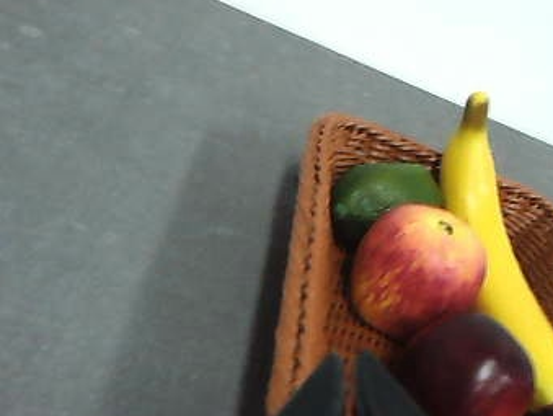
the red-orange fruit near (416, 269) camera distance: 0.37 m.
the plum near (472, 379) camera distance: 0.32 m.
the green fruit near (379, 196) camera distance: 0.43 m.
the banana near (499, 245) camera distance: 0.44 m.
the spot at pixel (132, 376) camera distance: 0.33 m.
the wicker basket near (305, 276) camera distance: 0.34 m.
